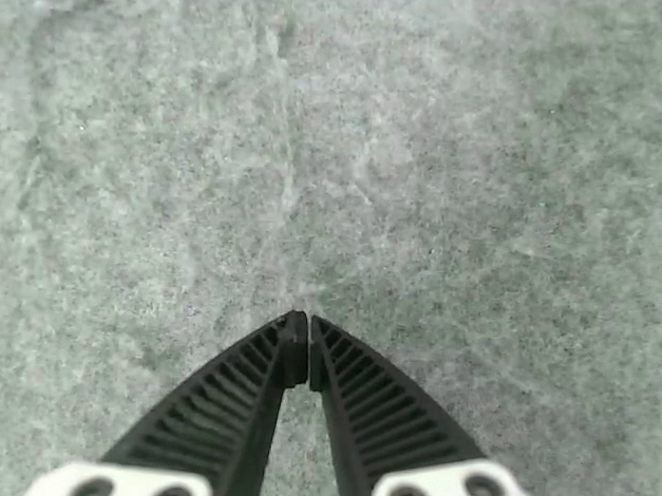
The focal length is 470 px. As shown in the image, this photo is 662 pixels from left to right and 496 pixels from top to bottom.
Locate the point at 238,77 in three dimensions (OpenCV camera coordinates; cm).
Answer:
(-2.9, -5.3, 14.8)

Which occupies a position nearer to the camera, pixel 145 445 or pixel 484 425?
pixel 145 445

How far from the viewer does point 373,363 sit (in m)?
0.108

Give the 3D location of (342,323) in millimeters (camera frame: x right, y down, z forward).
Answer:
(3, 22, 138)

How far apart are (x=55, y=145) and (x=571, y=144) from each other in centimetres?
15.6

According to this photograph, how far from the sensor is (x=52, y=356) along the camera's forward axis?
0.143 m

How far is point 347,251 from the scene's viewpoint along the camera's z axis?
14.0 cm

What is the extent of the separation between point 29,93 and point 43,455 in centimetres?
11.0

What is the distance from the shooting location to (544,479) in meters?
0.131

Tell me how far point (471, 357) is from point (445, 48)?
0.093m

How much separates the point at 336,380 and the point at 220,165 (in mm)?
77

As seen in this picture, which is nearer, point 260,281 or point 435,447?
point 435,447

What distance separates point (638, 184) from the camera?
13.7cm

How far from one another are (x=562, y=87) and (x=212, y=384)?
128 mm

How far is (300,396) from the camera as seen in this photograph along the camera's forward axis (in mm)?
137

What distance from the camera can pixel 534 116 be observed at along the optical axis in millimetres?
141

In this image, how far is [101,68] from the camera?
0.496 ft

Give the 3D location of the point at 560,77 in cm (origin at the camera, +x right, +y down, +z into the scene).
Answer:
(6.8, -5.1, 14.1)

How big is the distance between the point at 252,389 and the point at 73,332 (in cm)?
7.5

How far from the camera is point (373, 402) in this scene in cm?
9.6

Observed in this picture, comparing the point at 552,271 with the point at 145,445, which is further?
the point at 552,271
